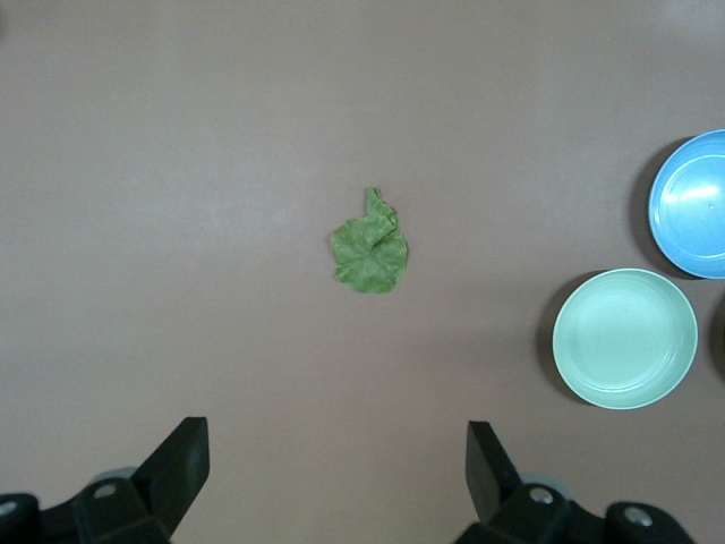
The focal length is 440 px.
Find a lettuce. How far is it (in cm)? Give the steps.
Location: (370, 249)
Opposite edges: (344, 284), (397, 218)
Size in pixels = sqrt((397 - 344)^2 + (284 - 218)^2) = 85 px
Real size ≈ 11.9 cm
Distance from the camera = focal length * real size / size in pixels = 440 * 11.9 / 85 = 61.6 cm
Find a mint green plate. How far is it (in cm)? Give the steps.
Location: (623, 337)
Opposite edges: (552, 339), (697, 339)
Size in pixels = 697 - 552 = 145 px
Real size ≈ 19.8 cm
Distance from the camera = focal length * real size / size in pixels = 440 * 19.8 / 145 = 60.1 cm
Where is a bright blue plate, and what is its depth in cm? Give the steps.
Location: (692, 204)
Opposite edges: (686, 142), (686, 272)
Size in pixels = 272 - 142 = 130 px
Real size ≈ 17.4 cm
Distance from the camera = focal length * real size / size in pixels = 440 * 17.4 / 130 = 58.9 cm
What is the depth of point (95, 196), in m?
0.62
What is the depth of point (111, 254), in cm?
62.5
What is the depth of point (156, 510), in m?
0.12
